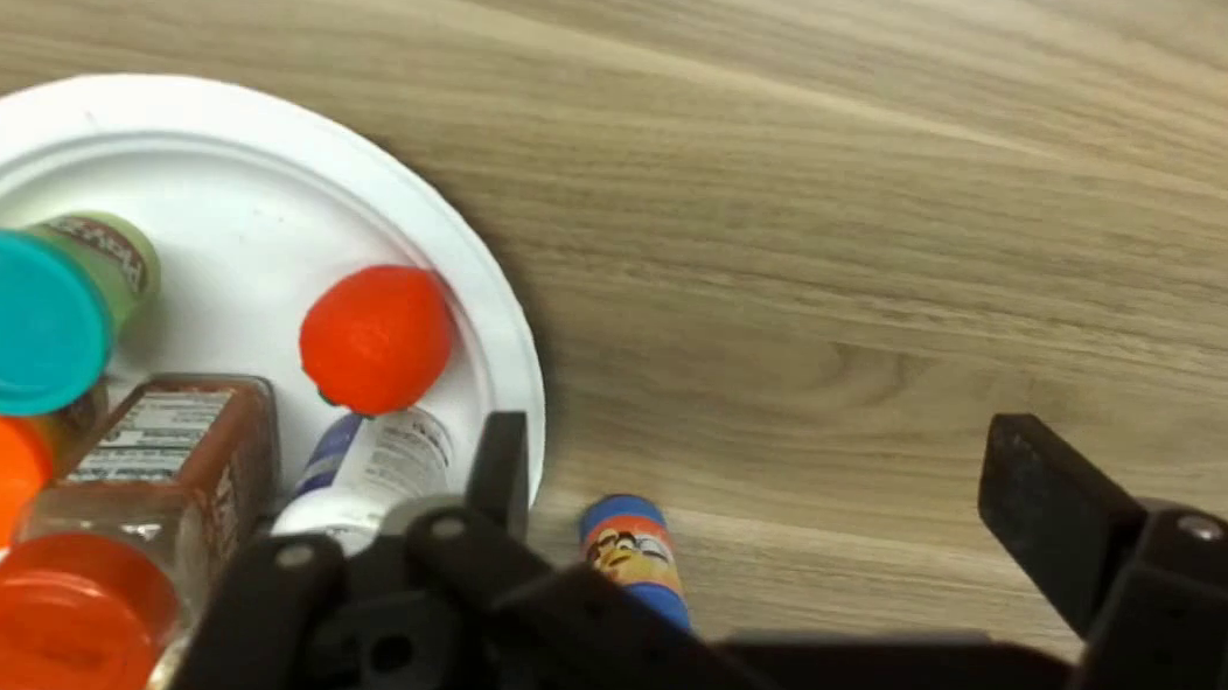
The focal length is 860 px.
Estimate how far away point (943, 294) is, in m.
0.296
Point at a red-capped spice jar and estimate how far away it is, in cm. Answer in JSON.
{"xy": [83, 604], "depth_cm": 19.2}
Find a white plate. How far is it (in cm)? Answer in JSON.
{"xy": [274, 204], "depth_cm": 26.7}
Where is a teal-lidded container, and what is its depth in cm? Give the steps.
Pixel: (15, 298)
Endpoints: (15, 230), (47, 412)
Size in pixels = √((47 − 15)² + (412 − 230)²) = 185 px
Actual size ≈ 4.8 cm
Depth = focal length × actual size / size in pixels = 860 × 4.8 / 185 = 22.3 cm
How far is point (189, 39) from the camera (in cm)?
24.9
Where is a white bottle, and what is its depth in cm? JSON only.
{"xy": [378, 464], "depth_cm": 25.7}
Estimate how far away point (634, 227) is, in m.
0.280
